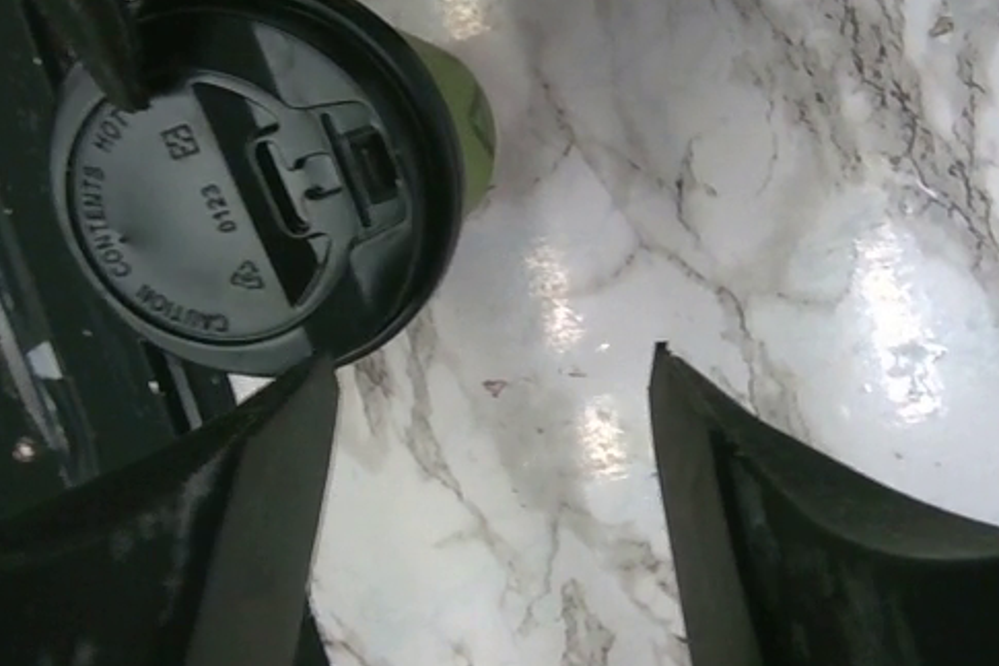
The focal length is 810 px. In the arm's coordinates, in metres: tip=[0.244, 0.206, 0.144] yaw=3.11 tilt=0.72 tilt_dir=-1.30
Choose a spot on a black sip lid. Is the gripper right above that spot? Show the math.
Black sip lid: at (264, 219)
Spot straight below the gripper: (604, 257)
Offset right in the image ~ -0.051 m
Offset up in the image ~ 0.026 m
Image right, in the arm's axes = (cos(yaw), sin(yaw)) = (cos(3.11), sin(3.11)) = (-1.000, 0.032)
Image up, in the arm's axes = (-sin(yaw), cos(yaw)) = (-0.032, -1.000)
Move = offset right * image right + offset up * image up = -0.051 * (-1.000, 0.032) + 0.026 * (-0.032, -1.000) = (0.050, -0.028) m
New position = tip + move = (0.244, 0.206) + (0.050, -0.028) = (0.294, 0.178) m
Length of the move = sqrt(0.050**2 + (-0.028)**2) = 0.057 m
Lined up (within 0.02 m)? 0.057 >= 0.02, so no
